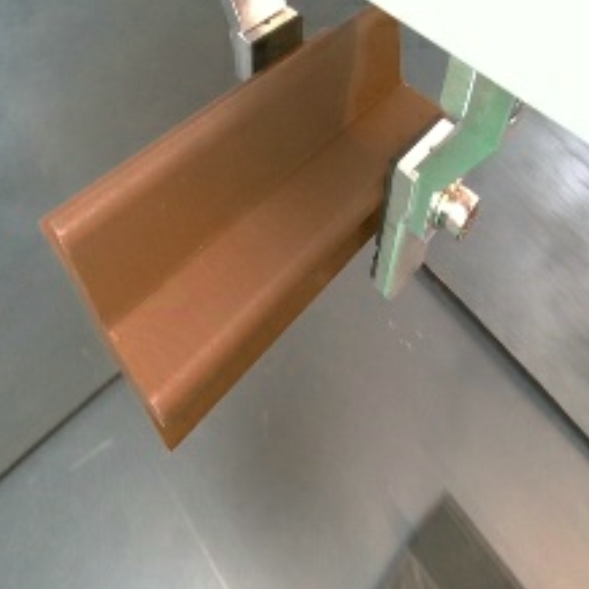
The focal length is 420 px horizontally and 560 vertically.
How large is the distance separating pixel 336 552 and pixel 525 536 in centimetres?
13.5

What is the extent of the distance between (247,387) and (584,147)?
292mm

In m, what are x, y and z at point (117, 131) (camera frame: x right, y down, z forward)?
(-0.125, -0.087, 0.300)

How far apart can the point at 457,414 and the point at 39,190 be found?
0.324m

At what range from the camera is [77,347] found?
302mm

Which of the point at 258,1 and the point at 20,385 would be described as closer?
the point at 258,1

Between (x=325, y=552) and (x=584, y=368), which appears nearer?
(x=325, y=552)

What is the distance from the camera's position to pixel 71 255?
9.9 cm

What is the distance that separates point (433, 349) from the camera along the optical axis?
350 millimetres

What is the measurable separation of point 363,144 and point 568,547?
28.7cm

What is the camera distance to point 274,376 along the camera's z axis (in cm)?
33.3

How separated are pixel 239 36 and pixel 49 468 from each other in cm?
26.9

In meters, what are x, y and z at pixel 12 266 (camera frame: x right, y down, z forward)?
(-0.184, -0.014, 0.277)

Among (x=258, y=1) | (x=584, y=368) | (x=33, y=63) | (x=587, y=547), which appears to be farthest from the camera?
(x=584, y=368)

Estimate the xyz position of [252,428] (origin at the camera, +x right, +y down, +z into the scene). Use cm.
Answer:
(-3.1, 7.5, 31.6)

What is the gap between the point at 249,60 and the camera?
13.8cm

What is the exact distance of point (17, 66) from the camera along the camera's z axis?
266 mm

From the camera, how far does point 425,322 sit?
0.361m

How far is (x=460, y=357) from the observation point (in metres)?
0.349

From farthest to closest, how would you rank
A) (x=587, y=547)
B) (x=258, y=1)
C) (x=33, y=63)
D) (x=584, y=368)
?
(x=584, y=368) > (x=587, y=547) > (x=33, y=63) > (x=258, y=1)

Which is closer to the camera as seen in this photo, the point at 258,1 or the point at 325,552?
the point at 258,1

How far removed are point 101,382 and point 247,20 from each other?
24.8cm

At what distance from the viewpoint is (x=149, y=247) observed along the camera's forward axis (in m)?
0.113
